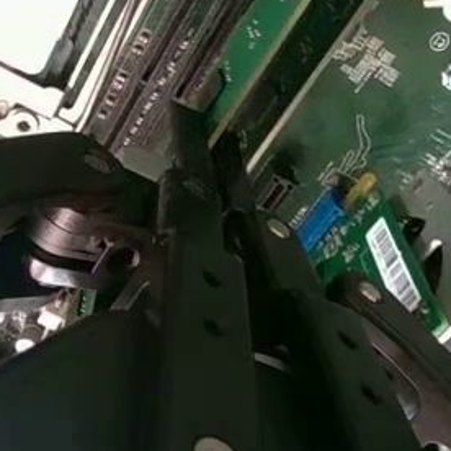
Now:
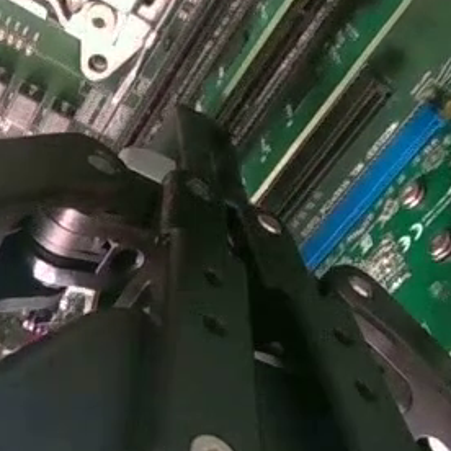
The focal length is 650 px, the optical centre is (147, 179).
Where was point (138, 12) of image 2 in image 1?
[59, 115]
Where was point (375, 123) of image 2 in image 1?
[283, 209]
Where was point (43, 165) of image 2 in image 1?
on the gripper
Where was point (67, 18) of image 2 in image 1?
out of view
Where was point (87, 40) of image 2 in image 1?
hidden
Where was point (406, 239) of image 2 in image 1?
hidden
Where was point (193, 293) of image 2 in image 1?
on the gripper
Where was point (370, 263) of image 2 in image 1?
hidden
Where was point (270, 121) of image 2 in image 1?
hidden
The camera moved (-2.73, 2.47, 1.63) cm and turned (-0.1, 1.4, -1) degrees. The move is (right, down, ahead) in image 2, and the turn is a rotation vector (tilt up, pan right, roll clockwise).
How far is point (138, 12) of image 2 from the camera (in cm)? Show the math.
Match in image 1: (59, 115)
Lens distortion: small
Without the rotation = (59, 115) rotated by (0.1, -1.4, 1) degrees = (44, 112)
Shift in y = 112 − 12 = 100 px
Pixels from centre = 112 − 179 = -67 px
Depth = (focal length × move down − pixels from centre × move ahead) ÷ shift = (650 × 2.47 − (-67) × 1.63) ÷ 100 = (1605.5 − (-109.21)) ÷ 100 = 1714.71 ÷ 100 = 17.1 cm
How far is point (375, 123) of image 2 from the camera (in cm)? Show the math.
Match in image 1: (283, 209)
Lens distortion: small
Without the rotation = (283, 209) rotated by (0.1, -1.4, 1) degrees = (266, 210)
Shift in x = 266 − 375 = -109 px
Pixels from centre = 266 − 147 = 119 px
Depth = (focal length × move right − pixels from centre × move ahead) ÷ shift = (650 × (-2.73) − 119 × 1.63) ÷ (-109) = (-1774.5 − 193.97) ÷ (-109) = -1968.47 ÷ (-109) = 18.1 cm
